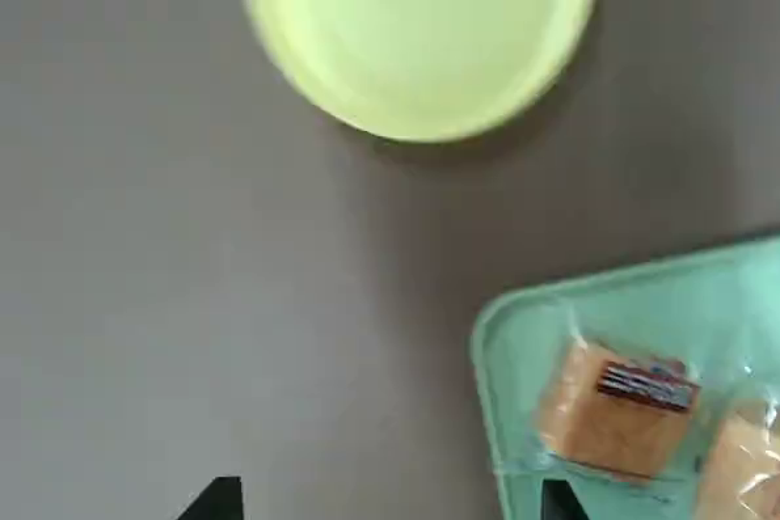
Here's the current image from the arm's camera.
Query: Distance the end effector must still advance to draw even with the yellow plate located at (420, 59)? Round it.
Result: Roughly 0.16 metres ahead of the tips.
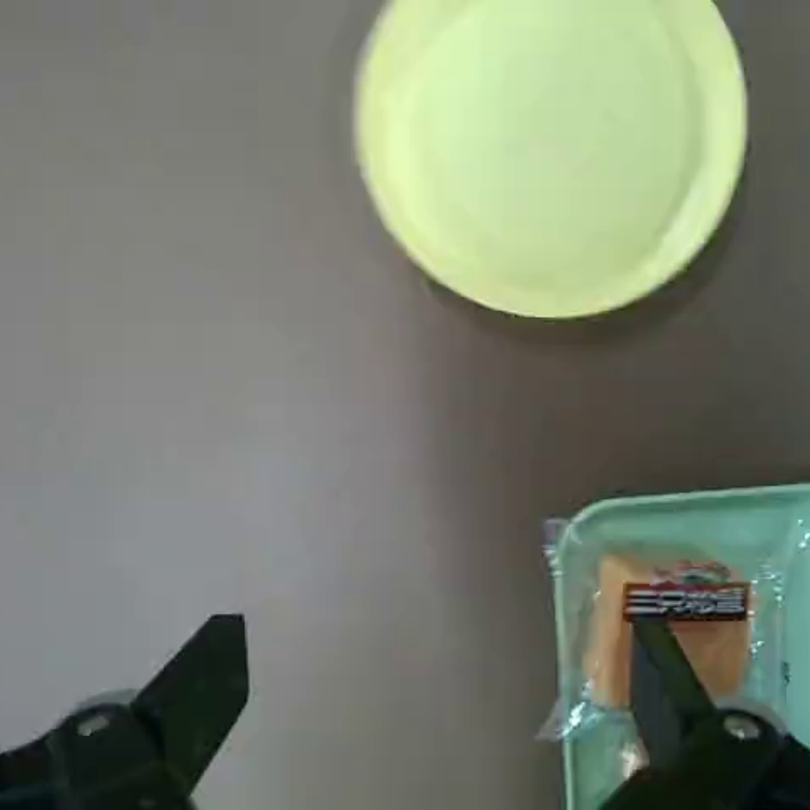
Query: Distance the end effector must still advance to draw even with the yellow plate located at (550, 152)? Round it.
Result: Roughly 0.20 metres ahead of the tips.
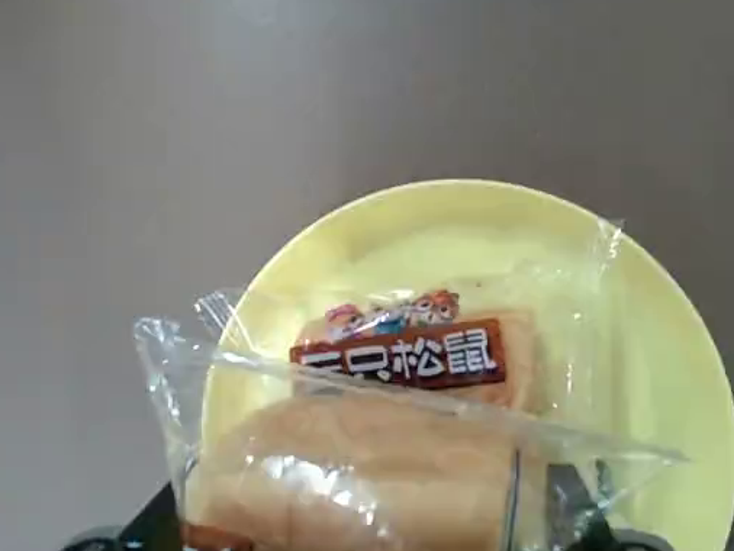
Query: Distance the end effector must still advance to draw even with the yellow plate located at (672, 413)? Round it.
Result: Roughly 0.04 metres ahead of the tips.
